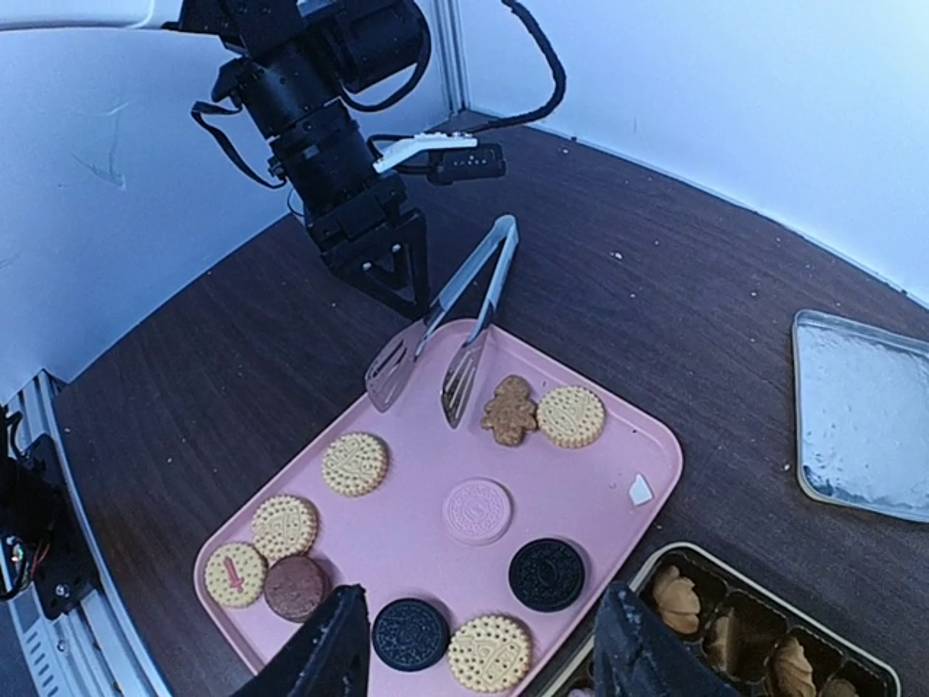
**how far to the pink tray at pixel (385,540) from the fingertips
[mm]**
231

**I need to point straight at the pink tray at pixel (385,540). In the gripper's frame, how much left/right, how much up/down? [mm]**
left by 59, down by 152

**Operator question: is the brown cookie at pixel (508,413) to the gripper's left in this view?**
no

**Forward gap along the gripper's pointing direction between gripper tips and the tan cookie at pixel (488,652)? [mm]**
90

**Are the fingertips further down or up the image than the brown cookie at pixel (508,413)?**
down

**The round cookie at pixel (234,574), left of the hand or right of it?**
left

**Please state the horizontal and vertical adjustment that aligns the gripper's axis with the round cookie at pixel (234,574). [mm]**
left by 164, down by 171

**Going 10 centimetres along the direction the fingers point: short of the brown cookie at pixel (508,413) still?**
yes

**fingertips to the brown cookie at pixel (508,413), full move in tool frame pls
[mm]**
right by 24, down by 97, forward by 237

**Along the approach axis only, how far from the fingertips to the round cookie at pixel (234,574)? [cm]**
13.5

